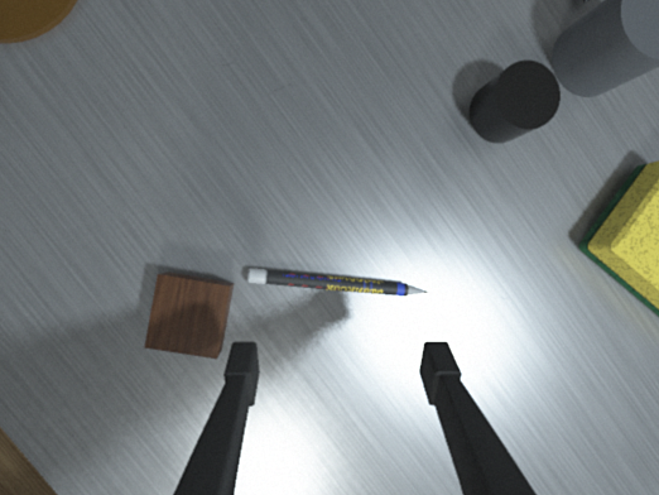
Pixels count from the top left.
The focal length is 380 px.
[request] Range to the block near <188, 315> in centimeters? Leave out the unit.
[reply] 18.8
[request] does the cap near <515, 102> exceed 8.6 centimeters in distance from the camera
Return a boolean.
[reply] True
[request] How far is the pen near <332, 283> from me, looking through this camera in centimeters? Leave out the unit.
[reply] 20.8
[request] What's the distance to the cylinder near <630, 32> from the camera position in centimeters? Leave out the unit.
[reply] 19.0
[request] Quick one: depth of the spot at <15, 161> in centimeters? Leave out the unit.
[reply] 19.3
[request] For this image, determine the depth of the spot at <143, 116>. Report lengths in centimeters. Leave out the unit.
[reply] 20.2
